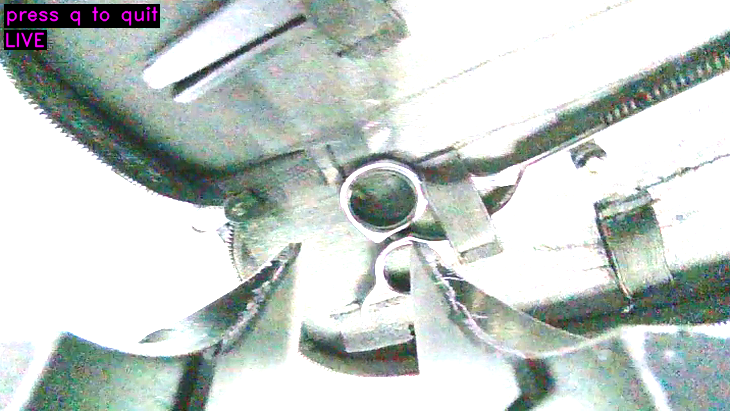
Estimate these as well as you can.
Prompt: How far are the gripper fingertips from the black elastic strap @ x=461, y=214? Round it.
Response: 4 cm

